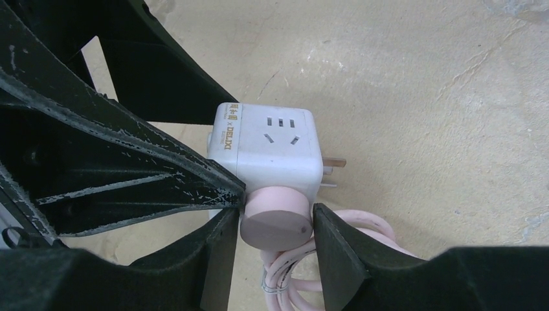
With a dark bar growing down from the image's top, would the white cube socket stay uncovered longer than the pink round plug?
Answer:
no
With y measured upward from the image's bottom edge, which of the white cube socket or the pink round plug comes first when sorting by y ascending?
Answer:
the pink round plug
